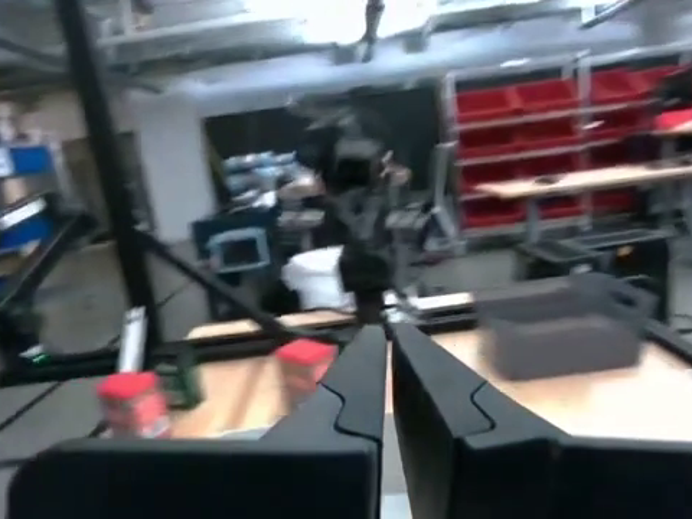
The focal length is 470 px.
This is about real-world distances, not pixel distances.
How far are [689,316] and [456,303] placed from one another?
2.316 metres

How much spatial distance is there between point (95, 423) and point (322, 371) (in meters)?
0.334

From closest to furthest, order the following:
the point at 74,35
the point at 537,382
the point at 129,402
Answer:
the point at 129,402 → the point at 537,382 → the point at 74,35

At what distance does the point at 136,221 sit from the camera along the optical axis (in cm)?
70.0

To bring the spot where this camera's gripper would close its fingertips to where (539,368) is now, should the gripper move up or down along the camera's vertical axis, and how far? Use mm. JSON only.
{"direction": "down", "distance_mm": 109}

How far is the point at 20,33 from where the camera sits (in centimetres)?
313.4

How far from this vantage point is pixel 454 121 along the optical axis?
3372 mm

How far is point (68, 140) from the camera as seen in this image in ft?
12.154

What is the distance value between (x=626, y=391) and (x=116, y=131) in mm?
737

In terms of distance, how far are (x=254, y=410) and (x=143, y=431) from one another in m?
0.131

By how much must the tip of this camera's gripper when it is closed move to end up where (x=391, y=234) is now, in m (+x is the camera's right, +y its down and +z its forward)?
(0.046, -0.050, 0.459)

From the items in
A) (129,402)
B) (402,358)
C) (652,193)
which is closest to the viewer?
(402,358)

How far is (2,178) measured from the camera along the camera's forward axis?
347.6 centimetres

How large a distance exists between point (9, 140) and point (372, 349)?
4.412 m

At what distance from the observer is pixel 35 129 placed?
144.54 inches

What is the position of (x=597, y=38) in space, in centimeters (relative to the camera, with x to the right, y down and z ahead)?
(184.4, -162.1, 340.1)

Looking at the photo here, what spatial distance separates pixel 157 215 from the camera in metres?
3.676

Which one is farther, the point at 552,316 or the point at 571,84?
the point at 571,84

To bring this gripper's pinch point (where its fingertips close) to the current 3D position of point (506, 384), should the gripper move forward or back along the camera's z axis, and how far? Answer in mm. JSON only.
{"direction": "forward", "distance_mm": 443}

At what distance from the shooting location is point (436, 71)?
3.478 m

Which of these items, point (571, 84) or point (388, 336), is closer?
point (388, 336)

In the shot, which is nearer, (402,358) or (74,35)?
(402,358)

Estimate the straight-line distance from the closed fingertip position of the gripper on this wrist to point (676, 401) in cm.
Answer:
50.1

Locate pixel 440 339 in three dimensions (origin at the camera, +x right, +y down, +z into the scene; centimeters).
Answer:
(14.3, 12.1, 70.5)

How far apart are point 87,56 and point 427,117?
299.1 cm

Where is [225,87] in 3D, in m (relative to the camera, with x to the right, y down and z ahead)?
(-0.915, -1.311, 3.534)

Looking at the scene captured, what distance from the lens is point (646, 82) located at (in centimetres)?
329.0
